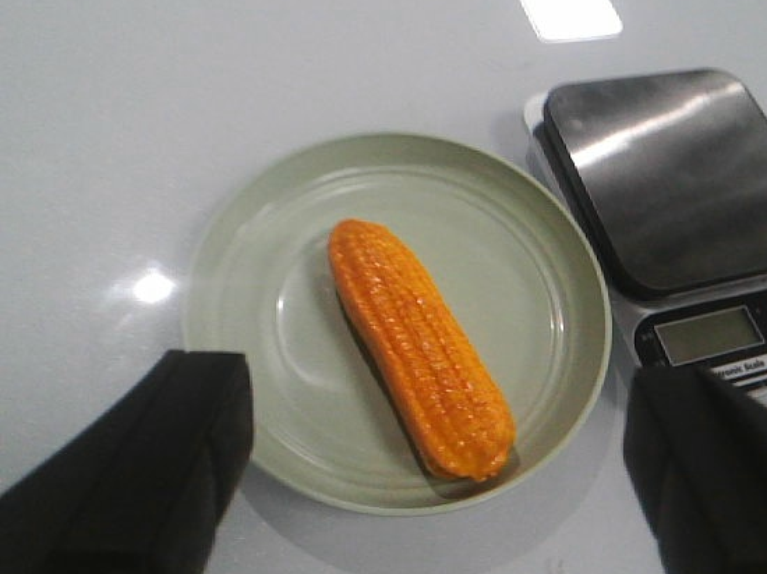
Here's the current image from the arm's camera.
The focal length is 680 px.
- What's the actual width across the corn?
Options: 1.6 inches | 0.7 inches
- 1.6 inches
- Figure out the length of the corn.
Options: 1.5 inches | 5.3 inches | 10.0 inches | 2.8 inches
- 5.3 inches
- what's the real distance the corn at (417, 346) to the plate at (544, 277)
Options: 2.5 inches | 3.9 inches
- 3.9 inches
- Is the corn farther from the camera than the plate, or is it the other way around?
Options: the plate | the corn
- the plate
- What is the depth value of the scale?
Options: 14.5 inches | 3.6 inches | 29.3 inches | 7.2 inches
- 14.5 inches
